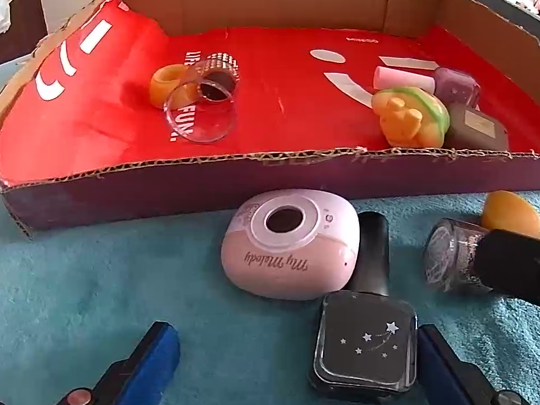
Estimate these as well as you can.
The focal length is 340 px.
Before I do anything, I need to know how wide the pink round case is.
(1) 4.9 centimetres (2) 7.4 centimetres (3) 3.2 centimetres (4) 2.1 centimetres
(1)
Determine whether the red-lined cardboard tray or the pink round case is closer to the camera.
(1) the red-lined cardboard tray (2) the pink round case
(2)
